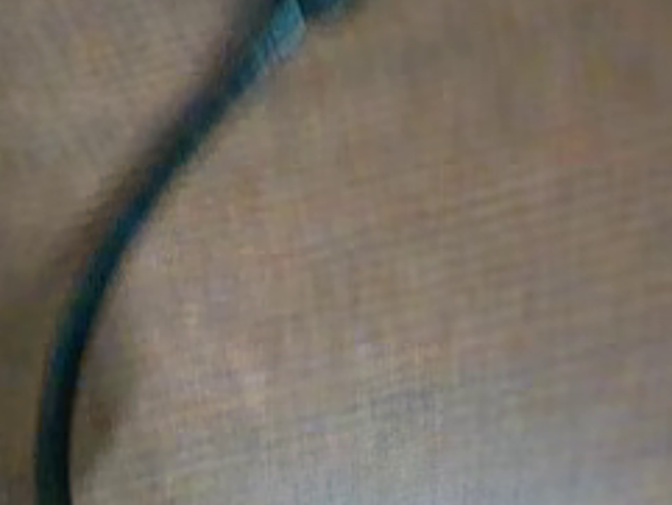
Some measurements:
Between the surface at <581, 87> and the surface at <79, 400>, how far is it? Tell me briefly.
Approximately 10.7 centimeters.

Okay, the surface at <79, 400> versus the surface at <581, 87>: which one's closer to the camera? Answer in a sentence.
The surface at <79, 400> is nearer.

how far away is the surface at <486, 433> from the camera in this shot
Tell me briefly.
16.1 centimeters, roughly.

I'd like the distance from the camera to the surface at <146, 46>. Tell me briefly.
About 15.8 centimeters from the camera.

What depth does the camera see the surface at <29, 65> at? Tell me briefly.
Roughly 15.1 centimeters from the viewpoint.

